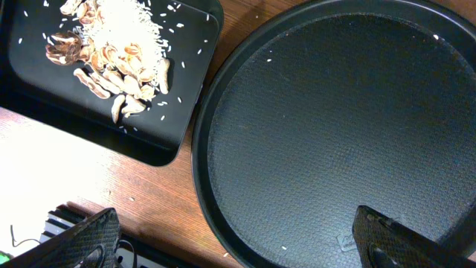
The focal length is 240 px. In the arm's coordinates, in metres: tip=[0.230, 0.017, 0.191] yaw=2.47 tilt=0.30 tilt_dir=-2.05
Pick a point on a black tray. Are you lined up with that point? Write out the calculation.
Black tray: at (43, 93)
Where the gripper would land: (247, 136)
Offset right in the picture ≈ -0.258 m
Offset up in the picture ≈ 0.049 m
Picture right, in the arm's axes = (cos(yaw), sin(yaw)) = (cos(2.47), sin(2.47)) = (-0.783, 0.622)
Picture up, in the arm's axes = (-sin(yaw), cos(yaw)) = (-0.622, -0.783)
Move = offset right * picture right + offset up * picture up = -0.258 * (-0.783, 0.622) + 0.049 * (-0.622, -0.783) = (0.172, -0.199) m
Target = tip + move = (0.230, 0.017) + (0.172, -0.199) = (0.402, -0.182) m
Distance to move = sqrt(0.172^2 + (-0.199)^2) = 0.263 m
Lined up (within 0.02 m)? 0.263 >= 0.02, so no
